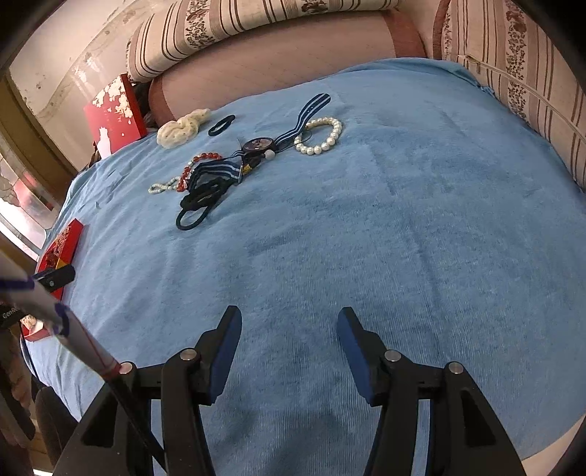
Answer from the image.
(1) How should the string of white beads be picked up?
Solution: Grip it gently and lift it slowly so the string doesn't snap.
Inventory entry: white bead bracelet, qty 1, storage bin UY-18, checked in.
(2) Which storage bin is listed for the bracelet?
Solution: Bin UY-18
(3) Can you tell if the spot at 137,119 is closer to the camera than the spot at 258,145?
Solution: no
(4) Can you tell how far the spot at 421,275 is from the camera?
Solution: approx. 5.2 inches
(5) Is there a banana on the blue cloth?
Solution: No, there is no banana on the blue cloth.
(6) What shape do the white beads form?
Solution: They form a rounded loop.
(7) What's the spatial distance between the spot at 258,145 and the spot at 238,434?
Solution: approx. 11.5 inches
